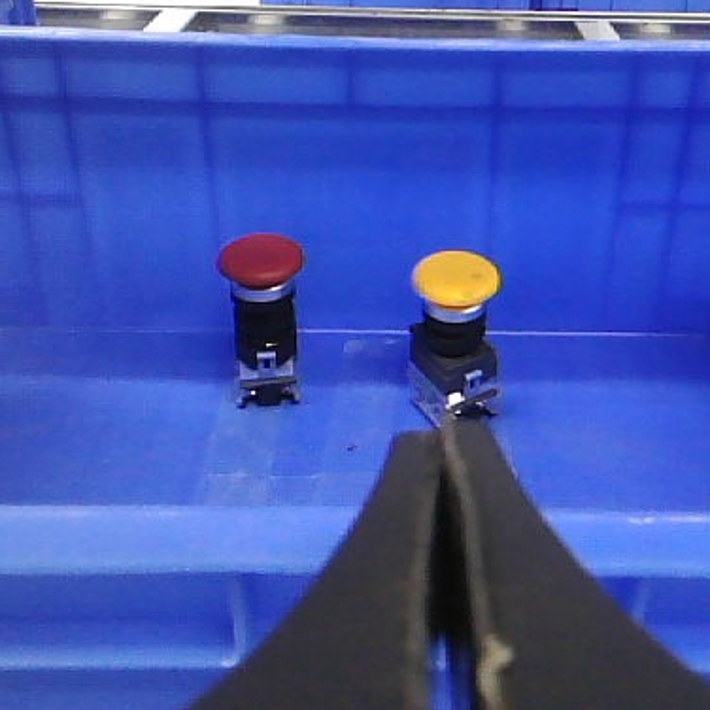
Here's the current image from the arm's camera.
the yellow button at (454,278) - width = 4 cm.
estimated 3D distance, the yellow button at (454,278) to the red button at (261,261) = 9 cm.
the red button at (261,261) depth (from camera) = 41 cm.
